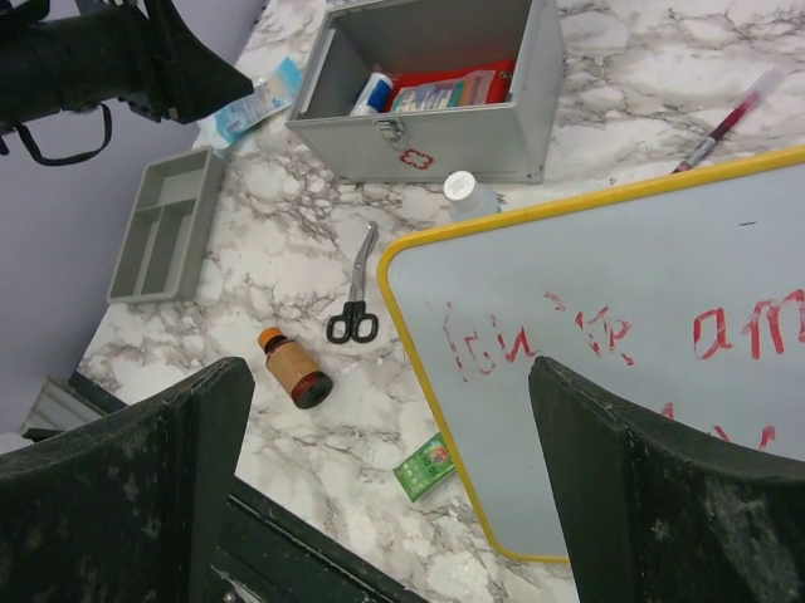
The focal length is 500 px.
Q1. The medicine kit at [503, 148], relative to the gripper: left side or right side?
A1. Confirmed: right.

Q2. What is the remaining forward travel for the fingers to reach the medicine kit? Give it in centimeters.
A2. Roughly 33.2 cm.

